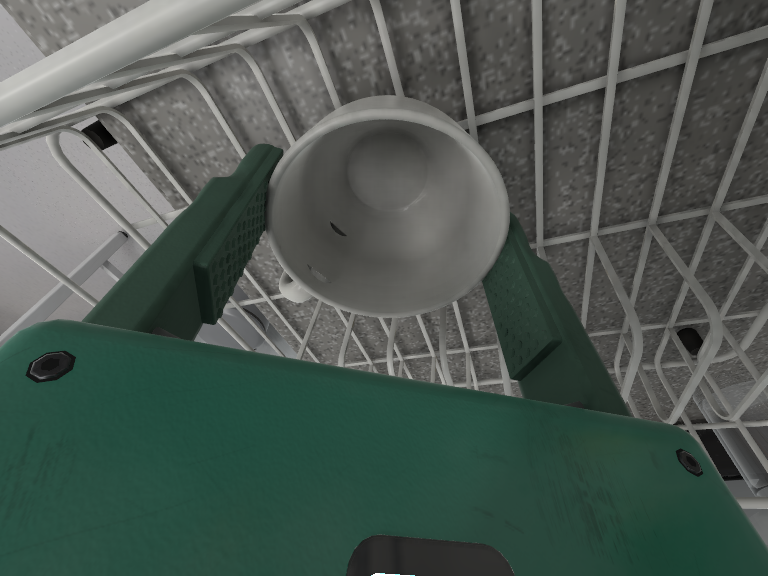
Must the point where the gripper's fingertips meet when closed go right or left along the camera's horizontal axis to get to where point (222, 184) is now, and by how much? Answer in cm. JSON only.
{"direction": "left", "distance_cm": 4.9}

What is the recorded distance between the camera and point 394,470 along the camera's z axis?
0.041 metres

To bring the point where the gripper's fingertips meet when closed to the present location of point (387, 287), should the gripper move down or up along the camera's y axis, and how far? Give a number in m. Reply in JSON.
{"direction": "down", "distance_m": 0.038}

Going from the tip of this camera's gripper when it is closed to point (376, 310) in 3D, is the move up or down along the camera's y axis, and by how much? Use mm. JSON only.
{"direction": "down", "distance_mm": 48}

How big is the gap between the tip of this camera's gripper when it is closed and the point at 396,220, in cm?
3.4

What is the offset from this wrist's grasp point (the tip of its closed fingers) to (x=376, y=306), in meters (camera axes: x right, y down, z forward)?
(-0.005, 0.046, 0.011)

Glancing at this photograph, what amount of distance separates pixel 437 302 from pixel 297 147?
3.29 inches

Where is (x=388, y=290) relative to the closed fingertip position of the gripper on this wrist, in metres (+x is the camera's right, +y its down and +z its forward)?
(0.000, 0.039, 0.017)

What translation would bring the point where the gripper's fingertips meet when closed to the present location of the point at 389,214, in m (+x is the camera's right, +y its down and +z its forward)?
(0.001, -0.001, 0.034)

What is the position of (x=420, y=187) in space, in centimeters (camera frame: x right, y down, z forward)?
(1.8, -5.1, 16.6)

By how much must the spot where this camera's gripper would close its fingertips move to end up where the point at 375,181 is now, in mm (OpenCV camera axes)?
(-6, -15, 23)

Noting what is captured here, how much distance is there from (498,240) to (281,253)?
0.082 meters

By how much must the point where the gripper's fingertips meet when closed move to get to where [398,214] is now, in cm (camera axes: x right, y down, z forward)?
(0.6, -0.1, 3.3)

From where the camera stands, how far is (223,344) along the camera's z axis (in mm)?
1176

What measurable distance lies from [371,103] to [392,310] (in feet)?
0.275

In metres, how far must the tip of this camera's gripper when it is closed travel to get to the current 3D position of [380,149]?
0.029

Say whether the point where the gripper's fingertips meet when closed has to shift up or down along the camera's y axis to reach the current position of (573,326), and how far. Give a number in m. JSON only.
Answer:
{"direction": "down", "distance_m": 0.049}

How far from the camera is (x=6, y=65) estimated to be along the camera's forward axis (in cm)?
94.2

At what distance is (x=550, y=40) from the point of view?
0.149 meters

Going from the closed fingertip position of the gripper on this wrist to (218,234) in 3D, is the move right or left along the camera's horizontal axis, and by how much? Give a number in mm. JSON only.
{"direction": "left", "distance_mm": 43}
